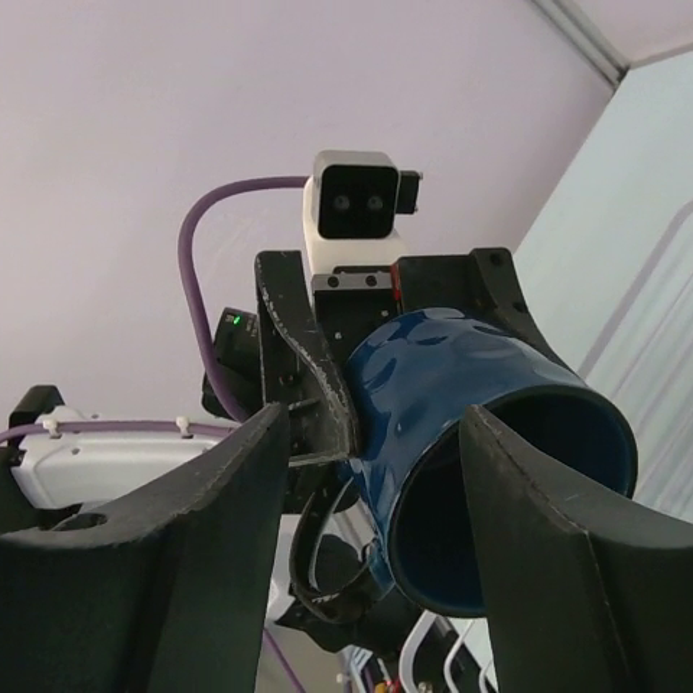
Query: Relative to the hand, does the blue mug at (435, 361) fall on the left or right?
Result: right
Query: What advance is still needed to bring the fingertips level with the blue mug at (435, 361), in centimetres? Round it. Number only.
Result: 3
